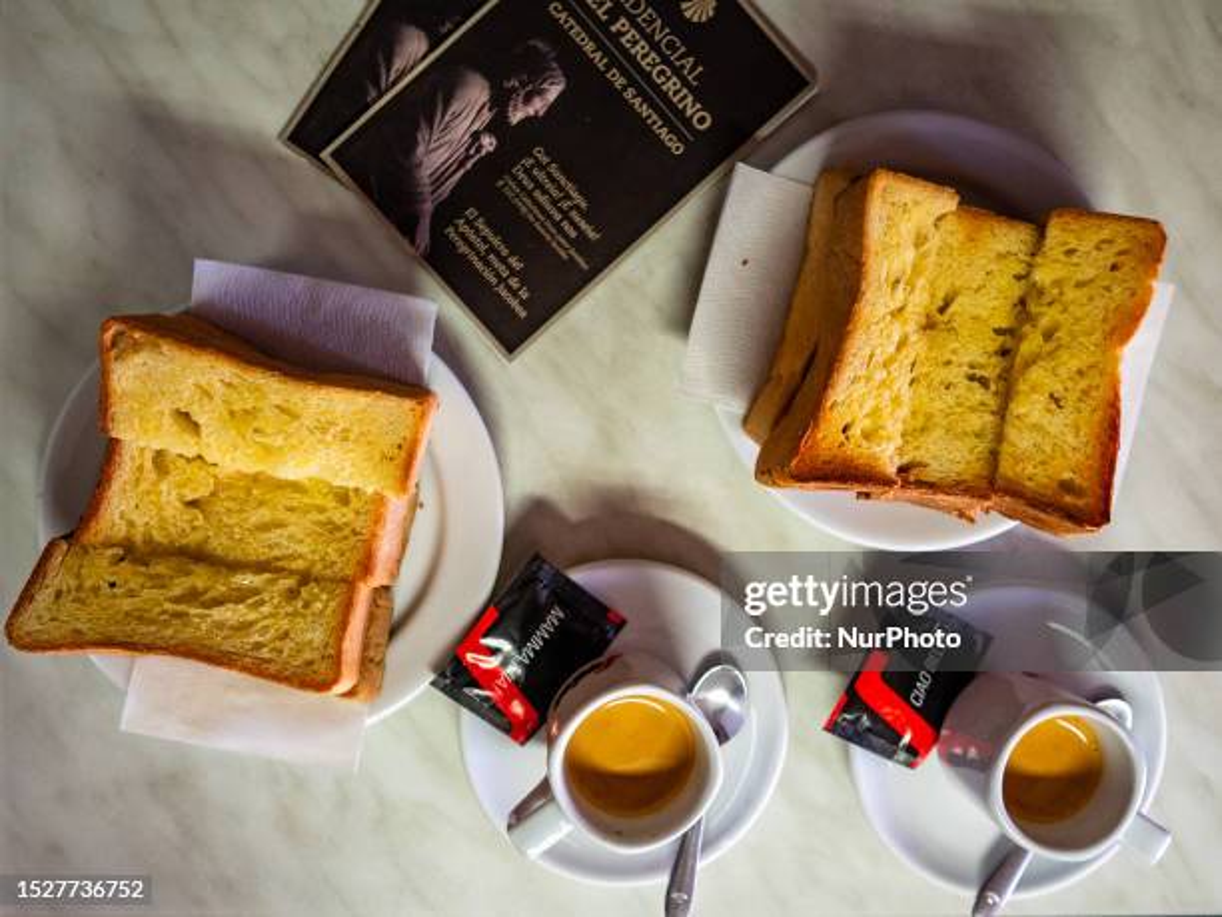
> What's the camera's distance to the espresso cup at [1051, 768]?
Maybe 46.7 centimeters.
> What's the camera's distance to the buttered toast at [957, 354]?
Maybe 46.3 centimeters.
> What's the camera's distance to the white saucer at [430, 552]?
Maybe 48.2 centimeters.
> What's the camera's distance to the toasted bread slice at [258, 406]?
Maybe 45.9 centimeters.
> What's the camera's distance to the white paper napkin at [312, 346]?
Maybe 47.3 centimeters.
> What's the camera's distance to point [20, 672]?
Maybe 50.5 centimeters.
